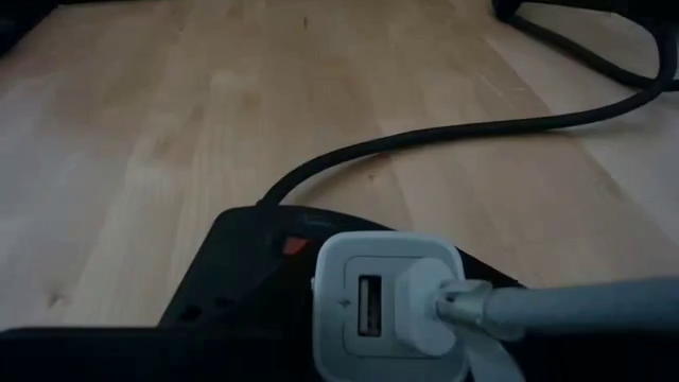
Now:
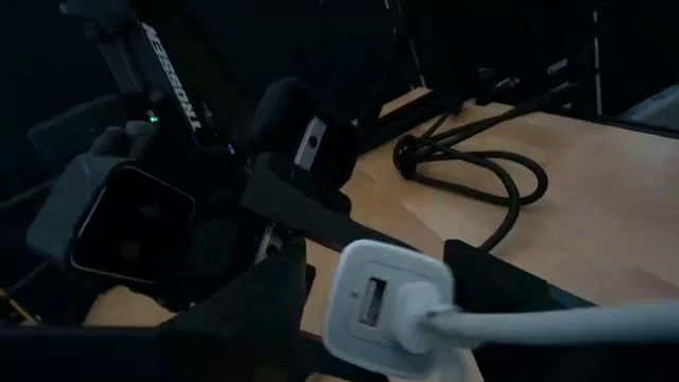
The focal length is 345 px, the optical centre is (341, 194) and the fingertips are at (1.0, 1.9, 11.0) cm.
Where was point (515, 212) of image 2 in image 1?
[646, 98]
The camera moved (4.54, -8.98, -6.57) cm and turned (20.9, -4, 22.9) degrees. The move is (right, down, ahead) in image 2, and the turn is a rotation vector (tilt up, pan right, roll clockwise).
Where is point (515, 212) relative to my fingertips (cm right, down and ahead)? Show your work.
Match in image 1: (646, 98)
Lens distortion: small
Corrected for the turn = (646, 98) rotated by (-20.9, 4, -22.9) degrees = (623, 110)
Shift in x = 623 - 515 = 108 px
Pixels from centre = 623 - 341 = 282 px
Depth = (focal length × move right - pixels from centre × move ahead) / shift = (345 × 4.54 - 282 × (-6.57)) / 108 = (1566.3 - (-1852.74)) / 108 = 3419.04 / 108 = 31.7 cm
Right of the camera = (x - centre x) × depth / focal length = (515 - 341) × 31.7 / 345 = 16.0 cm
Down from the camera = (y - centre y) × depth / focal length = (212 - 194) × 31.7 / 345 = 1.7 cm
Offset = (right, down, depth) - fingertips = (16.0, 1.7, 31.7) - (1.0, 1.9, 11.0) = (15.0, -0.2, 20.7) cm
Would the fingertips close on that exact spot? no
